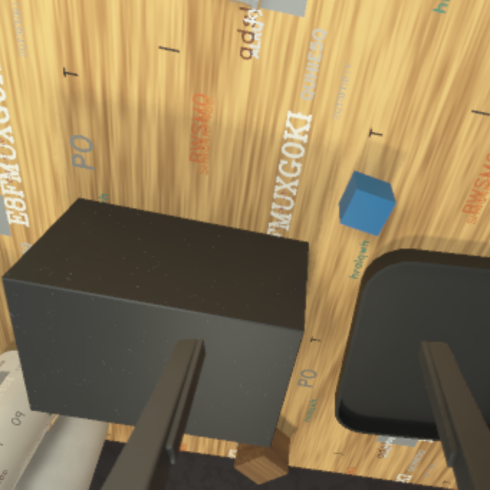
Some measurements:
With respect to the gripper tips, the lateral displacement of the box @ 147,298 is 94 mm to the left.
The distance from the fingertips to the block @ 367,203 is 156 mm.
Projected onto the approach axis, the distance from the fingertips to the cup @ 65,456 comes to 123 mm.
The side of the gripper that the block @ 265,459 is on is the left.
Measured from the fingertips, the tray @ 459,312 is 257 mm away.
I need to move sideways to line up with pixel 420,324, and the move is 92 mm to the right.
Relative to the end effector, the cup @ 65,456 falls on the left.
The gripper's remaining advance to be level with the box @ 147,298 is 92 mm.
